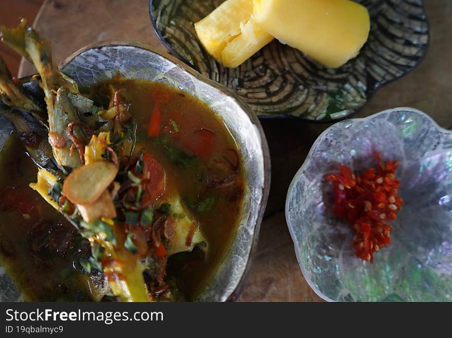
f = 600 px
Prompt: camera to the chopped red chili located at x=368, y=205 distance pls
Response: 34.6 cm.

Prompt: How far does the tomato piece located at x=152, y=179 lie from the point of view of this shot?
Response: 31.5 cm.

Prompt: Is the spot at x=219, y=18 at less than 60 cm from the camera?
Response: Yes.

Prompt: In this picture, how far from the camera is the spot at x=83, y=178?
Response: 27.3 cm.

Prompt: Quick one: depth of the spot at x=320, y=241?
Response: 35.4 cm.

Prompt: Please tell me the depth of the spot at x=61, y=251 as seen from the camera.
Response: 31.8 cm.

